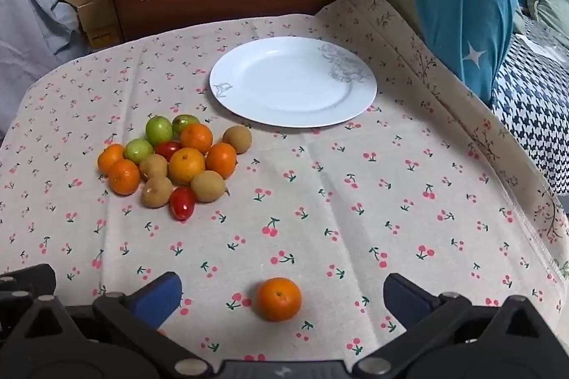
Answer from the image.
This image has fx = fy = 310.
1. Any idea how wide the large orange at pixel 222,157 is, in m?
Close to 0.028m.
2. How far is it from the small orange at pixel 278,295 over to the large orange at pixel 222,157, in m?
It's about 0.129m.
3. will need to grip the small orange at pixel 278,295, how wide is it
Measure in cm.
3.0cm
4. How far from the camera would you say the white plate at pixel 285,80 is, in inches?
Its depth is about 14.5in.
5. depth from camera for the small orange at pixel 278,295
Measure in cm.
It's 19.7cm away.
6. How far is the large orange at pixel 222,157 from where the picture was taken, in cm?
Estimated at 26.4cm.
